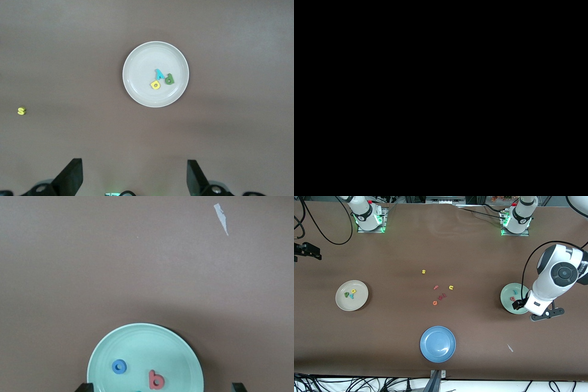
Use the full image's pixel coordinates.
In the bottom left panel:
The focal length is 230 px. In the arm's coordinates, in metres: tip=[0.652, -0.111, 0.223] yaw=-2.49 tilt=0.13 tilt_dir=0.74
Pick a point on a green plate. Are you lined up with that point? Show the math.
Green plate: at (163, 344)
Going straight down, the gripper lands at: (189, 323)
Error right in the picture ≈ -0.043 m
Error up in the picture ≈ -0.035 m
Picture right, in the arm's axes = (cos(yaw), sin(yaw)) = (cos(-2.49), sin(-2.49)) = (-0.795, -0.606)
Picture up, in the arm's axes = (-sin(yaw), cos(yaw)) = (0.606, -0.795)
Move = error right × picture right + error up × picture up = -0.043 × (-0.795, -0.606) + (-0.035) × (0.606, -0.795) = (0.013, 0.054) m
New position = tip + move = (0.652, -0.111) + (0.013, 0.054) = (0.665, -0.057) m
Distance to move = √(0.013² + 0.054²) = 0.056 m
Lined up (within 0.02 m)? 0.056 ≥ 0.02, so no
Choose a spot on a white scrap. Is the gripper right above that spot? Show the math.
White scrap: at (221, 217)
Going straight down, the gripper lands at: (189, 323)
Error right in the picture ≈ 0.055 m
Error up in the picture ≈ 0.172 m
Picture right, in the arm's axes = (cos(yaw), sin(yaw)) = (cos(-2.49), sin(-2.49)) = (-0.795, -0.606)
Picture up, in the arm's axes = (-sin(yaw), cos(yaw)) = (0.606, -0.795)
Move = error right × picture right + error up × picture up = 0.055 × (-0.795, -0.606) + 0.172 × (0.606, -0.795) = (0.061, -0.170) m
New position = tip + move = (0.652, -0.111) + (0.061, -0.170) = (0.713, -0.281) m
Distance to move = √(0.061² + (-0.170)²) = 0.181 m
Lined up (within 0.02 m)? 0.181 ≥ 0.02, so no
